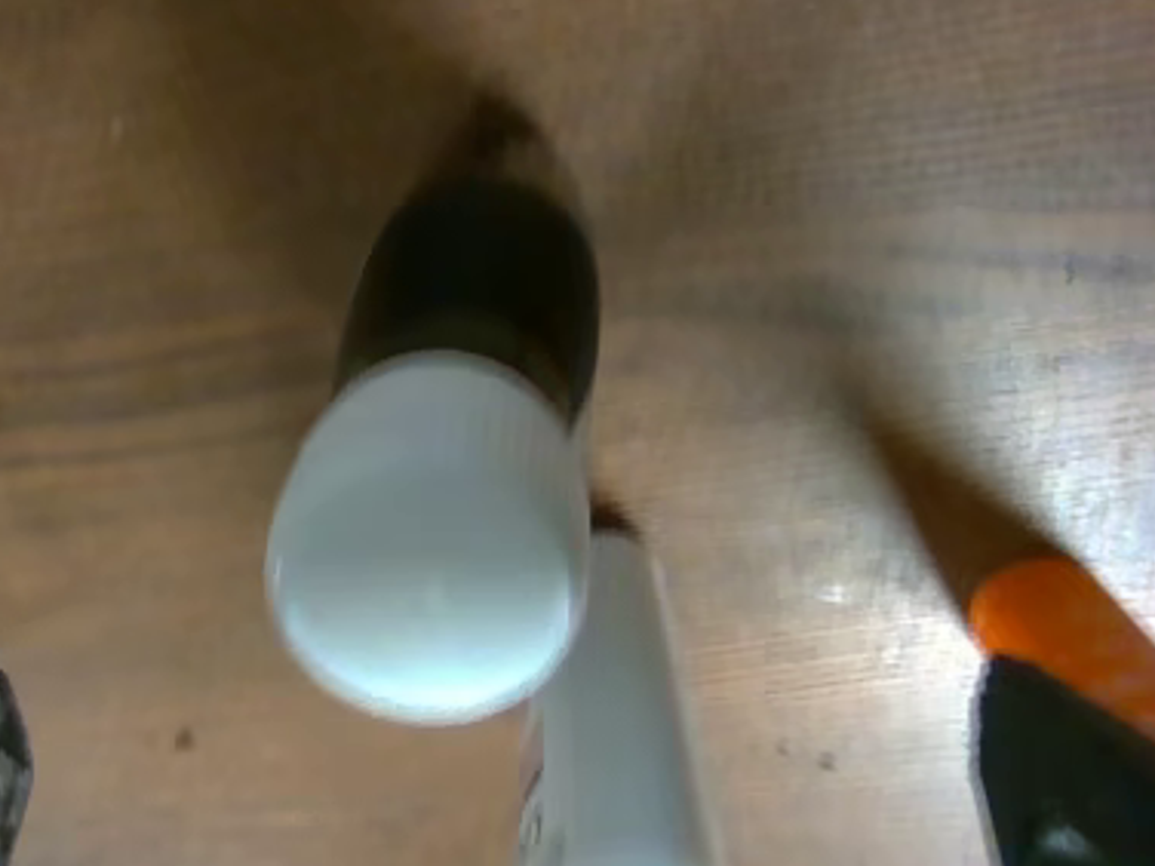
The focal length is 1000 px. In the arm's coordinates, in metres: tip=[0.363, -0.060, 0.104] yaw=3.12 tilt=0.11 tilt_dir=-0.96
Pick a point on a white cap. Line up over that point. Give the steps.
White cap: pixel (425, 548)
Spot straight below the gripper: (458, 727)
Offset right in the picture: about -0.002 m
Offset up in the picture: about 0.020 m
Picture right, in the arm's axes = (cos(yaw), sin(yaw)) = (cos(3.12), sin(3.12)) = (-1.000, 0.022)
Picture up, in the arm's axes = (-sin(yaw), cos(yaw)) = (-0.022, -1.000)
Move = offset right * picture right + offset up * picture up = -0.002 * (-1.000, 0.022) + 0.020 * (-0.022, -1.000) = (0.002, -0.020) m
Goal = tip + move = (0.363, -0.060) + (0.002, -0.020) = (0.365, -0.080) m
Distance to move = sqrt(0.002^2 + (-0.020)^2) = 0.02010 m
Lined up already (within 0.02 m)? 0.02010 >= 0.02, so no
